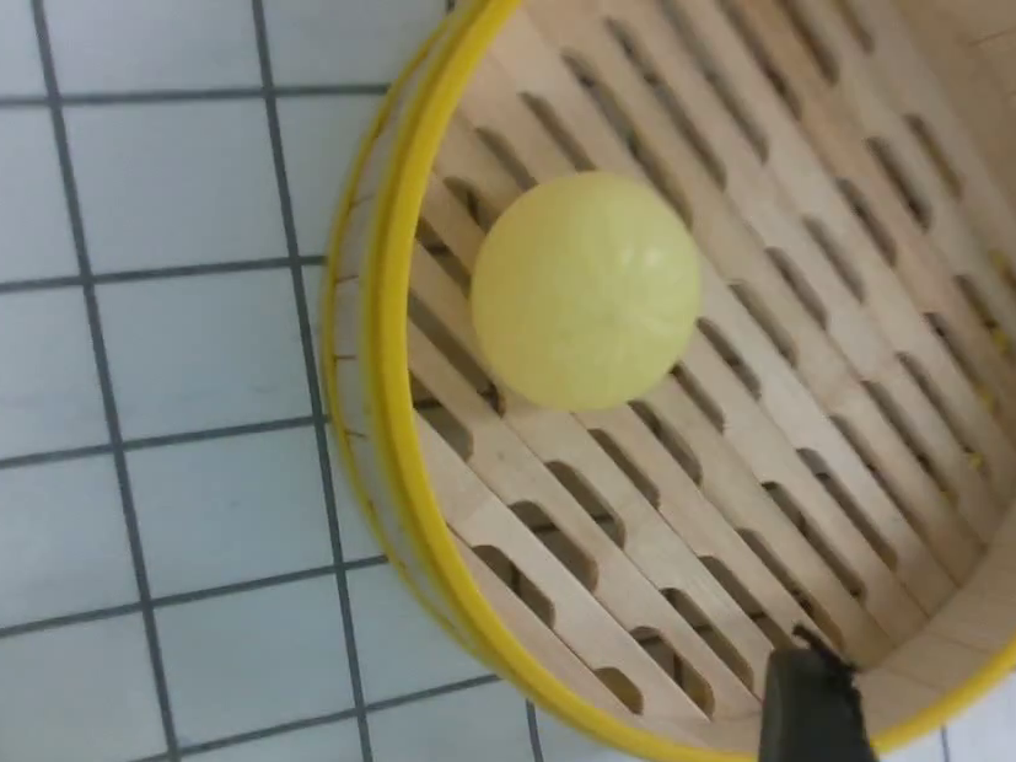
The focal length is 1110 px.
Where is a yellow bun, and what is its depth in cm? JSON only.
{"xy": [589, 259], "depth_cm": 26.6}
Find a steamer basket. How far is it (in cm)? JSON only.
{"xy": [861, 481], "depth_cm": 33.6}
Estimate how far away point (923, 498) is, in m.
0.34
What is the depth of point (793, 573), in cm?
32.6
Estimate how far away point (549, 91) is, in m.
0.29
